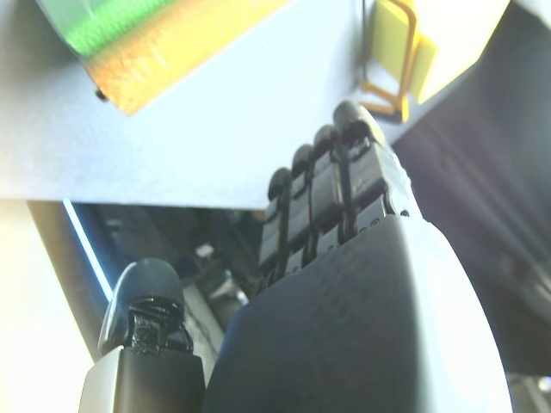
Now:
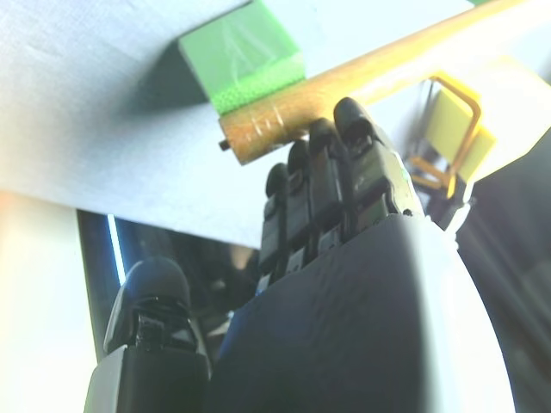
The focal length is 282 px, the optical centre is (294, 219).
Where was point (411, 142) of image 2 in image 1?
[357, 66]
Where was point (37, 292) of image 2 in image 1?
[3, 285]
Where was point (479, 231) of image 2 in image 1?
[447, 154]
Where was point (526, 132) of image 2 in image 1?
[470, 36]
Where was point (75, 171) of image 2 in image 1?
out of view
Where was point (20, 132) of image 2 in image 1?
out of view
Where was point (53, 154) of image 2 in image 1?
out of view
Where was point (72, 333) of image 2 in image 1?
[51, 317]
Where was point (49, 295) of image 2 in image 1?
[17, 285]
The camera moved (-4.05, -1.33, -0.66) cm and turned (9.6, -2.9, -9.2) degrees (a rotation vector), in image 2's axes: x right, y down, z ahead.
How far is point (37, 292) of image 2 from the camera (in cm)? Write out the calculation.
Match in image 1: (3, 285)
Lens distortion: too large to triangulate
Depth ≈ 45.2 cm
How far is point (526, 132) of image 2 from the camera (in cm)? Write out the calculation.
Match in image 1: (470, 36)
Lens distortion: small
Corrected for the turn = (470, 36) rotated by (-9.6, 2.9, 9.2) degrees = (498, 121)
Disparity in x = 498 − 526 = -28 px
Pixels from centre = 498 − 294 = 204 px
Depth = (focal length × move right − pixels from centre × move ahead) / disparity = (282 × (-4.05) − 204 × (-0.66)) / (-28) = (-1142.1 − (-134.64)) / (-28) = -1007.46 / (-28) = 36.0 cm
